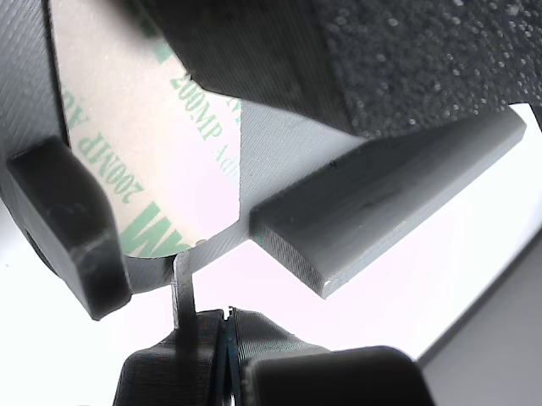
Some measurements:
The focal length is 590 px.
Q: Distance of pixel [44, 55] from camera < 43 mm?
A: no
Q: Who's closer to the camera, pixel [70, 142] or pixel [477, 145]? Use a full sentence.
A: For pixel [70, 142] versus pixel [477, 145], closer to the camera is pixel [70, 142].
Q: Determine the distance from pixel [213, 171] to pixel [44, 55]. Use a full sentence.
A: Pixel [213, 171] and pixel [44, 55] are 41 mm apart.
